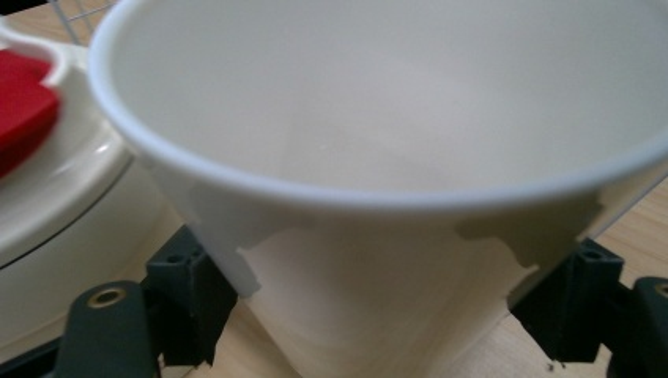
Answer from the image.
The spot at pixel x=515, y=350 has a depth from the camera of 18.7 cm.
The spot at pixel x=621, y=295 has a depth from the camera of 6.9 cm.
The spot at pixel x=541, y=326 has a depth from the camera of 7.7 cm.
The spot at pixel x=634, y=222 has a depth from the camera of 24.7 cm.
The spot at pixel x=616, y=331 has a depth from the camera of 6.7 cm.
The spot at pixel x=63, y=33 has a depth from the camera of 40.2 cm.
